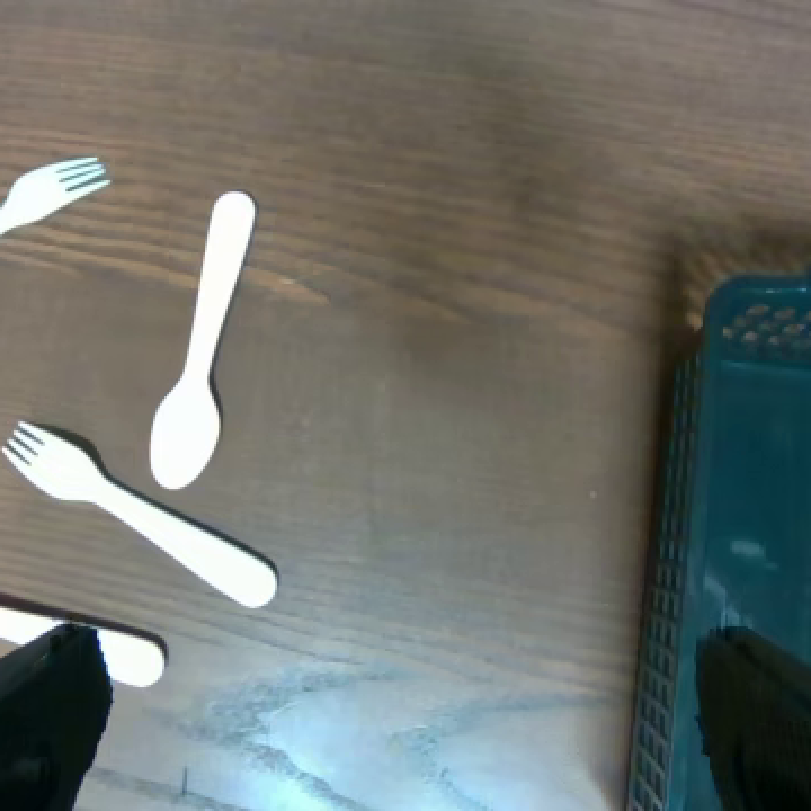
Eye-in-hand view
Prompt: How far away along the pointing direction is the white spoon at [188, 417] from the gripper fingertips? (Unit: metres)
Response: Something like 0.267 metres.

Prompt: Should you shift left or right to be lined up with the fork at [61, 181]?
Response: I'd say left.

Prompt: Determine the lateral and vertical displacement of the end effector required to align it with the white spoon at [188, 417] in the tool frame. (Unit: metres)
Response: Shift 0.105 metres left and 0.100 metres down.

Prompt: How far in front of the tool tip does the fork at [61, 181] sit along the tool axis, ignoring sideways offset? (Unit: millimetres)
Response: 342 millimetres ahead.

